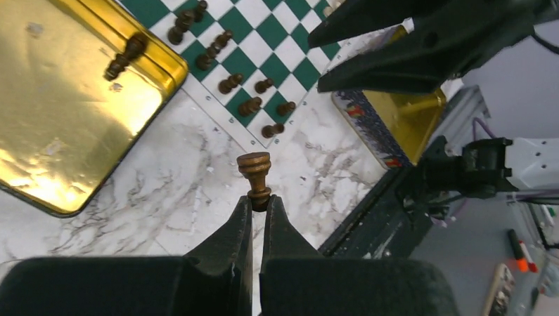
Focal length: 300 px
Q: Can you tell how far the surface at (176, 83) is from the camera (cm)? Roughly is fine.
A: The range from the camera to the surface at (176, 83) is 29 centimetres.
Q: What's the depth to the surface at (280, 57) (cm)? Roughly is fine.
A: Seen from the camera, the surface at (280, 57) lies at a depth of 42 centimetres.
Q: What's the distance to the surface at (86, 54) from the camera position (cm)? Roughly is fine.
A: The camera sees the surface at (86, 54) at a depth of 28 centimetres.
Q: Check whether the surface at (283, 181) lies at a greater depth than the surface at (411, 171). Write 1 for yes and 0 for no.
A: 0
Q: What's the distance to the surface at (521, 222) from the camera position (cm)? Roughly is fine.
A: Looking through the camera, the surface at (521, 222) is about 81 centimetres away.
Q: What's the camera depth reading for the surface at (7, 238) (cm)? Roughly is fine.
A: The camera sees the surface at (7, 238) at a depth of 24 centimetres.
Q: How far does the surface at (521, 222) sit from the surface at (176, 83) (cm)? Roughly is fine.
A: The distance from the surface at (176, 83) to the surface at (521, 222) is 94 centimetres.
